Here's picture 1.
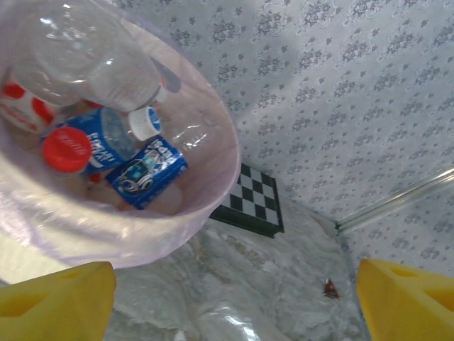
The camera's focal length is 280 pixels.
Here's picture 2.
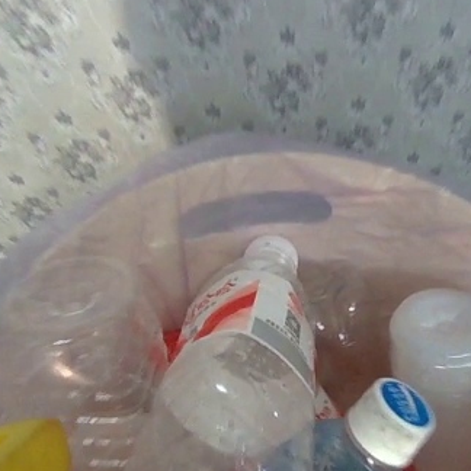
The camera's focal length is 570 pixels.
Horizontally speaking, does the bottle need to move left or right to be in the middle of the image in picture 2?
Left
